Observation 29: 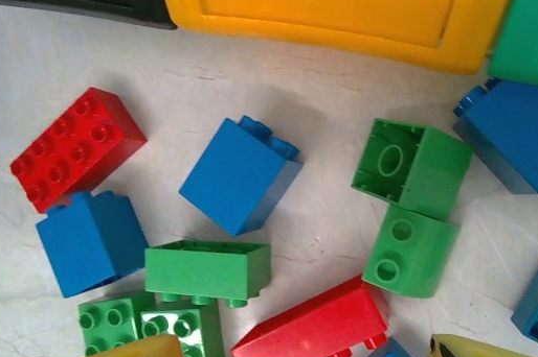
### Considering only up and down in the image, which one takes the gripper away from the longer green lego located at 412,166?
Down.

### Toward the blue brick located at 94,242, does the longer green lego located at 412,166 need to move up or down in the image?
Down.

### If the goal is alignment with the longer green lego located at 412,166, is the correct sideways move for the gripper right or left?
Right.

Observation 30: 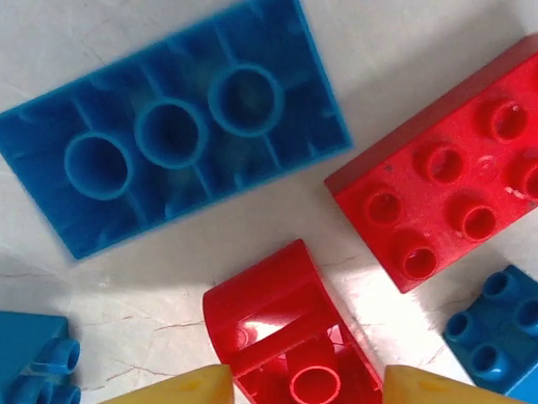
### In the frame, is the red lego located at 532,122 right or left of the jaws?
Right.

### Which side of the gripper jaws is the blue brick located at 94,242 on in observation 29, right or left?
Left.

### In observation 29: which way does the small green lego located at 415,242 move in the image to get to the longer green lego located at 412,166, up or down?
Up.

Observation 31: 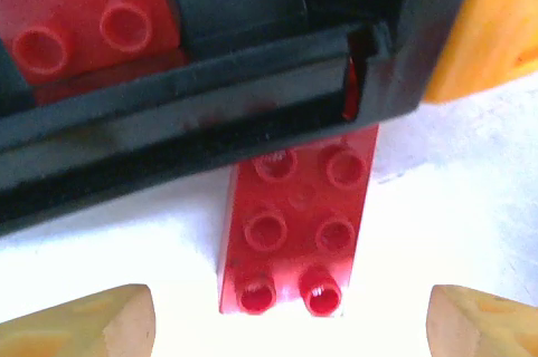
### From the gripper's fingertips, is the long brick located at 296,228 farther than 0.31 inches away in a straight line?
Yes.

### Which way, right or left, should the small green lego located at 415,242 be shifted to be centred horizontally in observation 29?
Left.

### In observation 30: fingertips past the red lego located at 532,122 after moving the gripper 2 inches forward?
Yes.

